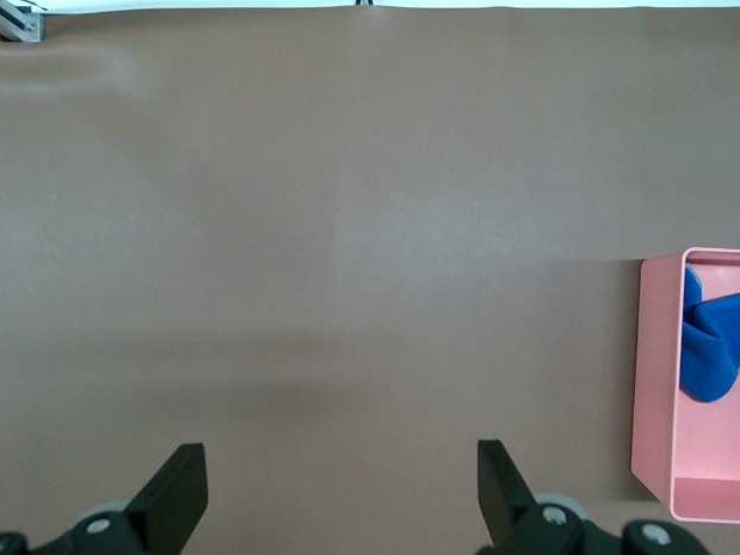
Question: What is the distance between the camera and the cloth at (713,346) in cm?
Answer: 56.3cm

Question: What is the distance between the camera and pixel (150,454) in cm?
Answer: 64.7cm

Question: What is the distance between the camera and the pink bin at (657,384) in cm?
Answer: 57.7cm

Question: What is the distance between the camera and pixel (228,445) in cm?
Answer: 64.5cm

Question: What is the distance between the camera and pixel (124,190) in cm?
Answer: 64.5cm

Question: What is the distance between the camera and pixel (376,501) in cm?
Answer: 64.2cm

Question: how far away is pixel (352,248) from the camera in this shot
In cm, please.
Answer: 64.0cm

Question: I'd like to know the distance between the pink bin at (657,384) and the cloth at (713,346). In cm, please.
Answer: 8.1cm

